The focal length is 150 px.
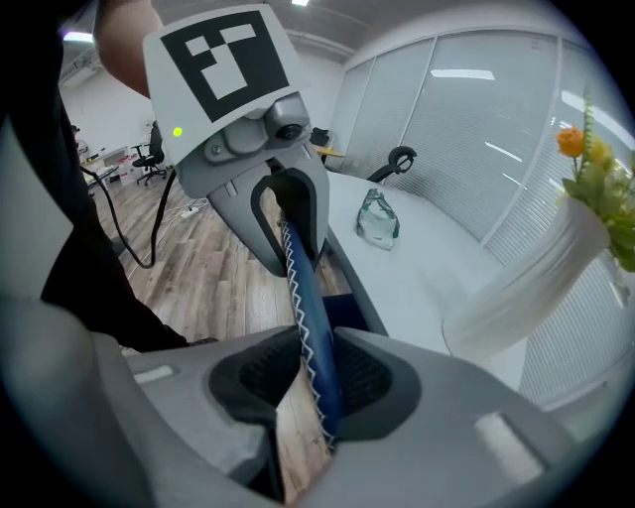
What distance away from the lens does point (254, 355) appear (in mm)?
59

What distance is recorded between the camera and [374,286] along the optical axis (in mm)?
210

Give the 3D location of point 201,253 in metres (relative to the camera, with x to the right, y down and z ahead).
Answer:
(-0.970, -0.005, 1.041)

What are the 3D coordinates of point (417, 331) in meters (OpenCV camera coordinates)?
(0.130, 0.104, 0.165)

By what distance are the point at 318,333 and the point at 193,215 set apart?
1911 millimetres

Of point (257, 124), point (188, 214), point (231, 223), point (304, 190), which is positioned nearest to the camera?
point (257, 124)

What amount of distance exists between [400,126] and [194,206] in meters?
2.384

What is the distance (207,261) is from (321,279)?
0.919 meters

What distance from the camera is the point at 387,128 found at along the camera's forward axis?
48.88 inches

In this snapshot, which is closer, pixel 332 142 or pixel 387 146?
pixel 387 146

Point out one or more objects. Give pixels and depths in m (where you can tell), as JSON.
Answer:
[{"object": "table", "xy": [428, 267], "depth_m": 0.285}, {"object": "chair", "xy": [150, 153]}]

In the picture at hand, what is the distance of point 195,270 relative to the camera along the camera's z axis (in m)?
0.921

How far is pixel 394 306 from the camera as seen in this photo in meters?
0.190

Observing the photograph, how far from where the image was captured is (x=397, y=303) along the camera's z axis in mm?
195

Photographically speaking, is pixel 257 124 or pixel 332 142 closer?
pixel 257 124

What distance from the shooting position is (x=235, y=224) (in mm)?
99

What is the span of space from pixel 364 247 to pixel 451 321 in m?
0.192

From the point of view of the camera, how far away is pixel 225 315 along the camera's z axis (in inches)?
30.64
